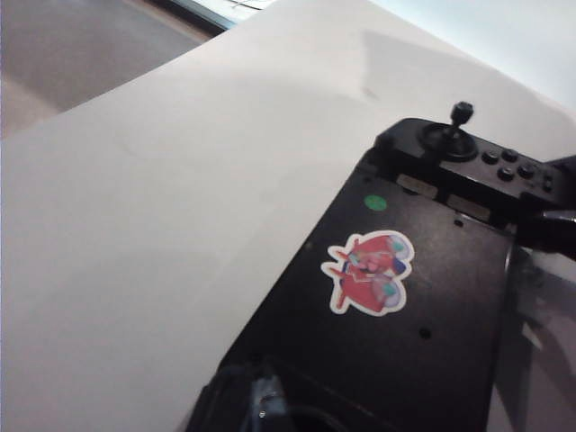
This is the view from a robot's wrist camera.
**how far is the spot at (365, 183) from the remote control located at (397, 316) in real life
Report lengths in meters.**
0.071

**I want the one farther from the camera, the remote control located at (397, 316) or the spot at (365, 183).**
spot at (365, 183)

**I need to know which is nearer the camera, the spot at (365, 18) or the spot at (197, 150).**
spot at (197, 150)

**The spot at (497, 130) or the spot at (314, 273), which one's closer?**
spot at (314, 273)

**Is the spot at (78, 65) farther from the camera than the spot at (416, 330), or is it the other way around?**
spot at (78, 65)

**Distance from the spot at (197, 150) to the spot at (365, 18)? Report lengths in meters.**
0.257

